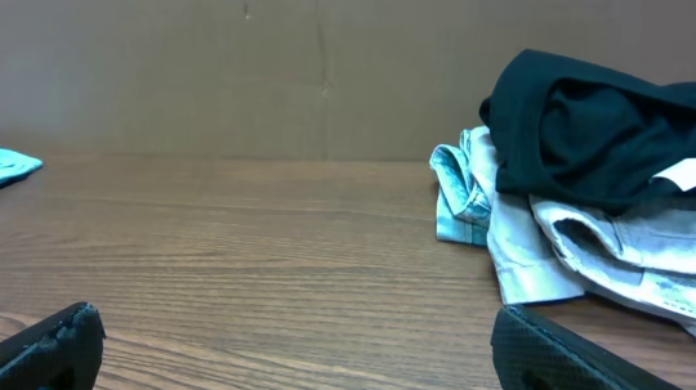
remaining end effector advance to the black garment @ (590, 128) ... 24.4 centimeters.
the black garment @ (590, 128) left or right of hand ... Right.
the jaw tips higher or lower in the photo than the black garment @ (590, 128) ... Lower.
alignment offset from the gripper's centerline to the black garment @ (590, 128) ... 23.2 centimeters right and 3.3 centimeters down.
